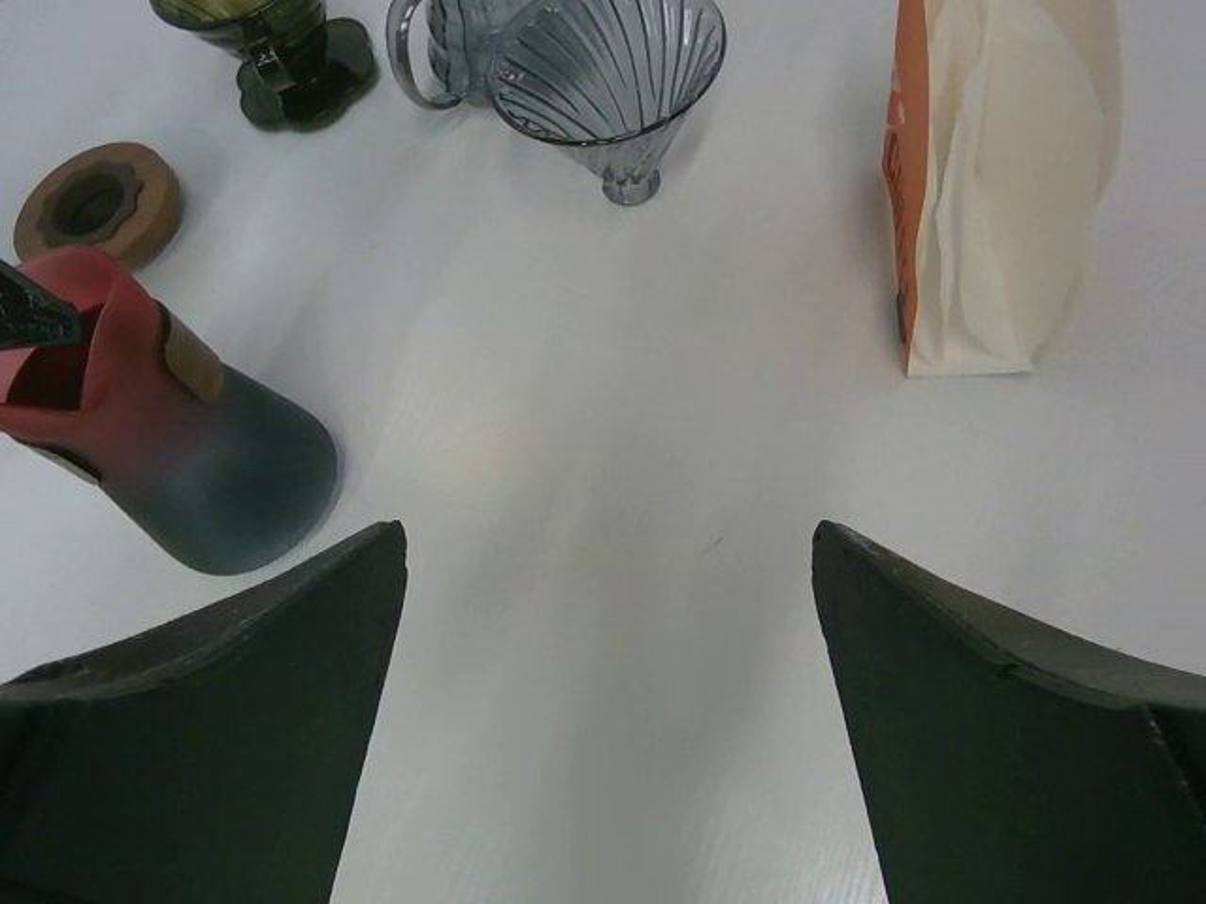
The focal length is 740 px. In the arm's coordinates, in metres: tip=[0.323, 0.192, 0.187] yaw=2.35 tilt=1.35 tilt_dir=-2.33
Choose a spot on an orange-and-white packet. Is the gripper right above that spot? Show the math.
Orange-and-white packet: pixel (1007, 85)
Going straight down, the gripper lands at: (686, 679)
Error right in the picture ≈ 0.131 m
Error up in the picture ≈ 0.175 m
Picture right, in the arm's axes = (cos(yaw), sin(yaw)) = (cos(2.35), sin(2.35)) = (-0.703, 0.711)
Picture up, in the arm's axes = (-sin(yaw), cos(yaw)) = (-0.711, -0.703)
Move = error right · picture right + error up · picture up = 0.131 · (-0.703, 0.711) + 0.175 · (-0.711, -0.703) = (-0.217, -0.030) m
Goal = tip + move = (0.323, 0.192) + (-0.217, -0.030) = (0.106, 0.162) m
Length of the move = √((-0.217)² + (-0.030)²) = 0.219 m
Lined up (within 0.02 m)? 0.219 ≥ 0.02, so no
